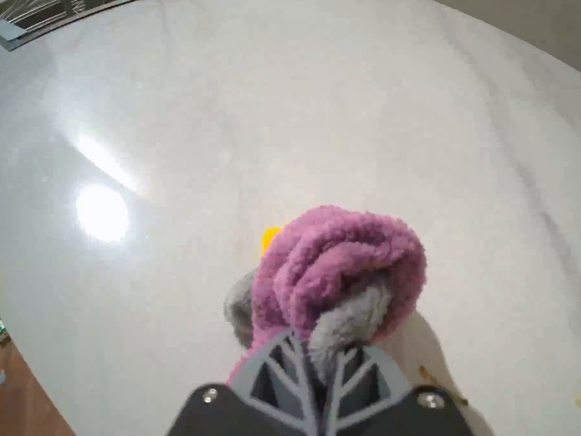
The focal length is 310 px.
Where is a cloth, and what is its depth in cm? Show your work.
Pixel: (340, 273)
Opposite edges: (272, 241), (349, 345)
Apparent size = √((349 - 272)² + (345 - 241)²) = 129 px
Physical size ≈ 4.4 cm
Depth = focal length · physical size / apparent size = 310 · 4.4 / 129 = 10.6 cm
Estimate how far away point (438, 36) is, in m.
0.436
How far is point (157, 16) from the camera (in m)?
0.356
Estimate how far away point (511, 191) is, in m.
0.238
